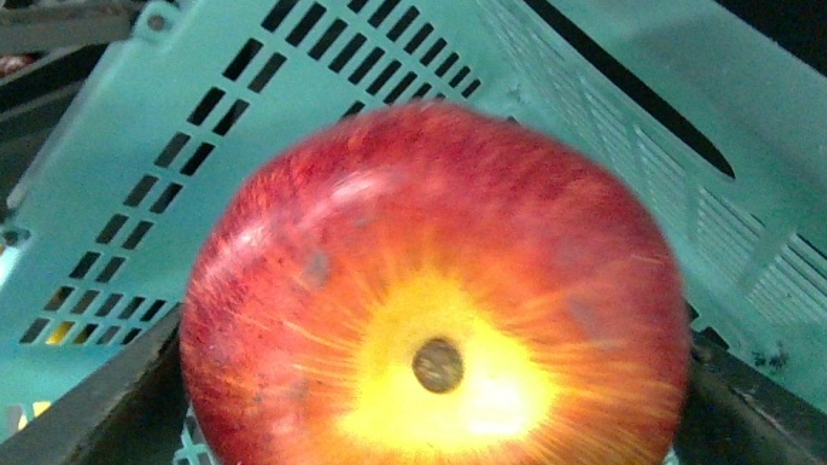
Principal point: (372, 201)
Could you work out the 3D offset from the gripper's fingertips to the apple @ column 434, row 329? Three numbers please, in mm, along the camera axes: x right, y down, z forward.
(0, -7, -31)
